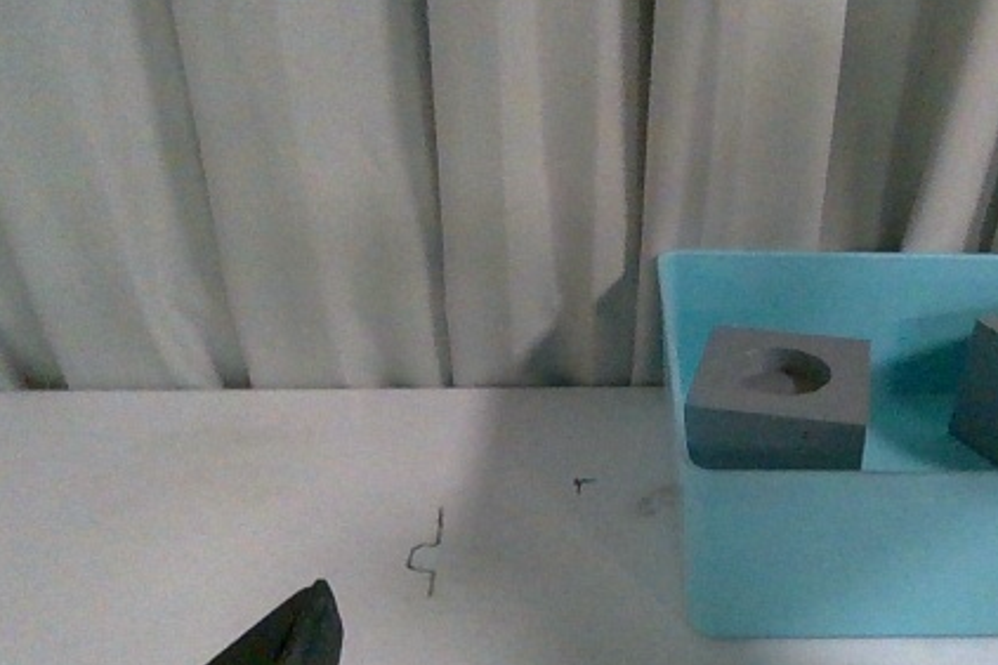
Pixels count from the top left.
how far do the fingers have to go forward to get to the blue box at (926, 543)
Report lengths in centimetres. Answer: about 24.2 cm
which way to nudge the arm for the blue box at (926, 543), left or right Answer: right
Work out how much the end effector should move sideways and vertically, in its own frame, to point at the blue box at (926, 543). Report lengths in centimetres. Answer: 12.4 cm right, then 18.7 cm down
